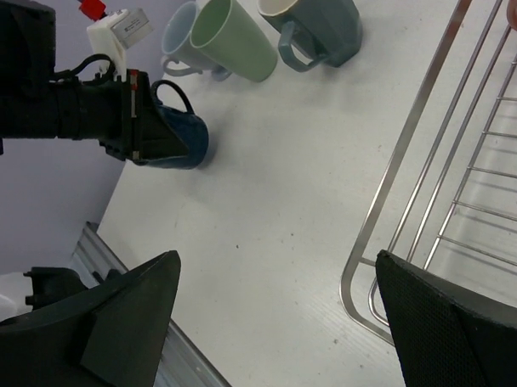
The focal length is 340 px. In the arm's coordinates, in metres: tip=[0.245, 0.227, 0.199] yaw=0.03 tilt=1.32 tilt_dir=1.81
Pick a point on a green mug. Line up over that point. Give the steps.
Green mug: pixel (234, 38)
Spot straight below the gripper: (414, 290)
Error right in the image ≈ -0.143 m
Error up in the image ≈ 0.308 m
Image right, in the arm's axes = (cos(yaw), sin(yaw)) = (cos(0.03), sin(0.03)) = (1.000, 0.030)
Image up, in the arm's axes = (-sin(yaw), cos(yaw)) = (-0.030, 1.000)
Move = error right × image right + error up × image up = -0.143 × (1.000, 0.030) + 0.308 × (-0.030, 1.000) = (-0.152, 0.304) m
New position = tip + move = (0.245, 0.227) + (-0.152, 0.304) = (0.093, 0.531) m
Distance to move = √((-0.152)² + 0.304²) = 0.340 m
Lined up before the move (within 0.02 m)? 0.340 ≥ 0.02, so no
